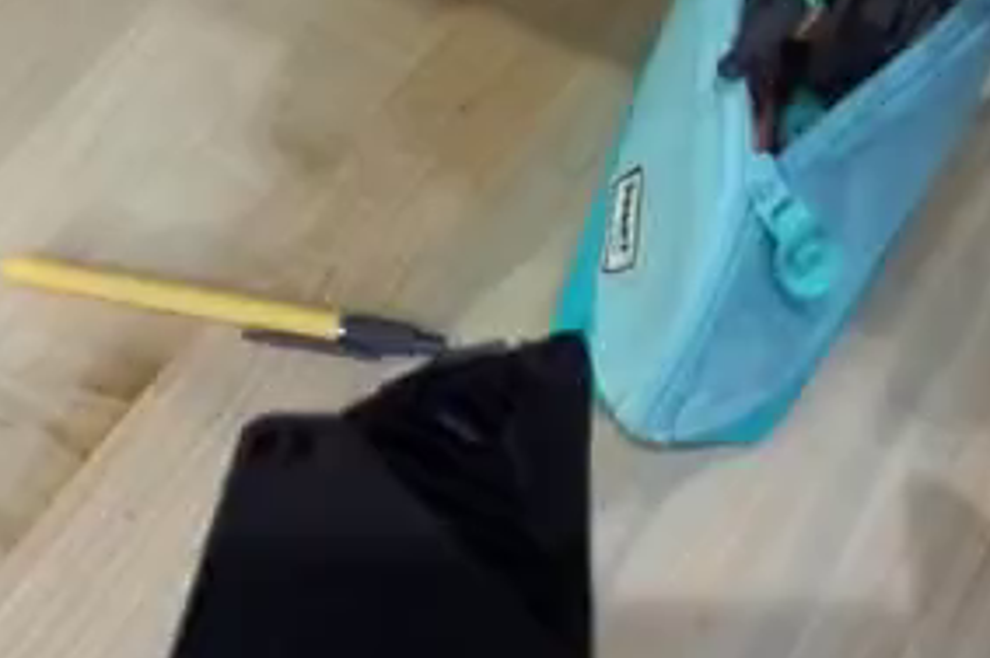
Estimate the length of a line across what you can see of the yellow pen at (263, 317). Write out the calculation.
True size ~ 14.5 cm
Edges: (4, 271), (445, 350)
Size in pixels = sqrt((445 - 4)**2 + (350 - 271)**2) = 448 px
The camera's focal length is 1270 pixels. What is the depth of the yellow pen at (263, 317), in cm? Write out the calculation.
Depth = focal length * true size / size in pixels = 1270 * 14.5 / 448 = 41.1 cm
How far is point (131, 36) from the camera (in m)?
0.445
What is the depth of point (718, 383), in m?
0.360
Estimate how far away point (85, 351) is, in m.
0.410
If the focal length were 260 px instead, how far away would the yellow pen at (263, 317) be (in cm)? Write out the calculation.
Depth = focal length * true size / size in pixels = 260 * 14.5 / 448 = 8.4 cm
